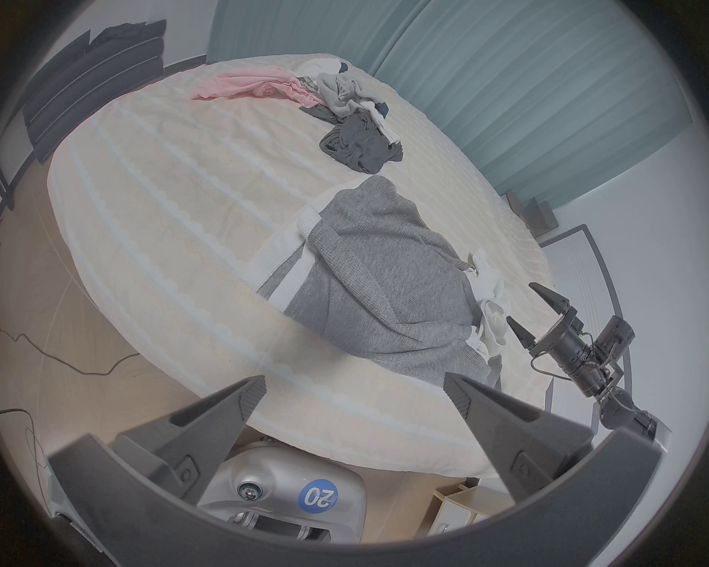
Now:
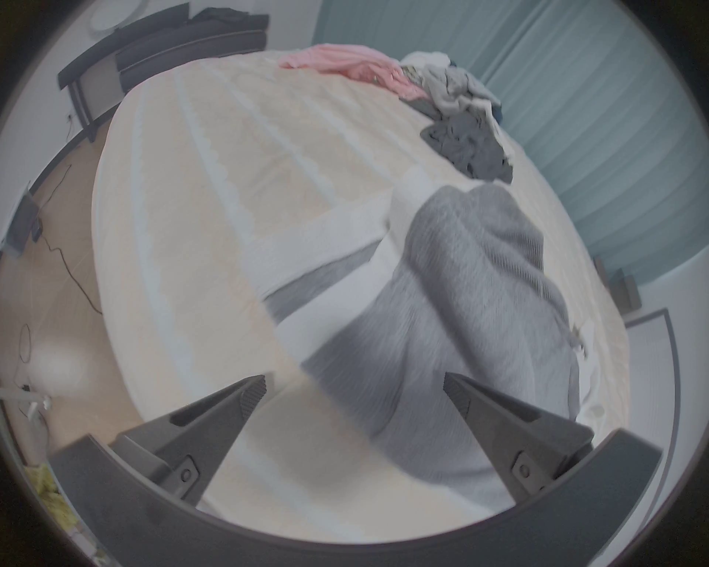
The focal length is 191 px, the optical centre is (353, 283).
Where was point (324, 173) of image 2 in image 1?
[261, 209]
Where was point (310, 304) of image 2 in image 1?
[279, 286]
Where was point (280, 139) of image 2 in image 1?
[224, 189]
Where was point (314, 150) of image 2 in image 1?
[249, 192]
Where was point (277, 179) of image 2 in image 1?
[236, 222]
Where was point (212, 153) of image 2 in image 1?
[184, 212]
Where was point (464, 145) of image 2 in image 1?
[353, 150]
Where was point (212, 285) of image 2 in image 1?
[227, 293]
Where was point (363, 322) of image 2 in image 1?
[306, 287]
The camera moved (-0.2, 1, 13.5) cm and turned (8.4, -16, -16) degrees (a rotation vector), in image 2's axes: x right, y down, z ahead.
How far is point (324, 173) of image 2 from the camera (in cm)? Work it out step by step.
In image 1: (261, 209)
Lens distortion: too large to triangulate
Depth by eye ~ 16.2 cm
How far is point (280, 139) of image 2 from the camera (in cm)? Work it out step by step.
In image 1: (224, 189)
Lens distortion: too large to triangulate
Depth by eye ~ 16.4 cm
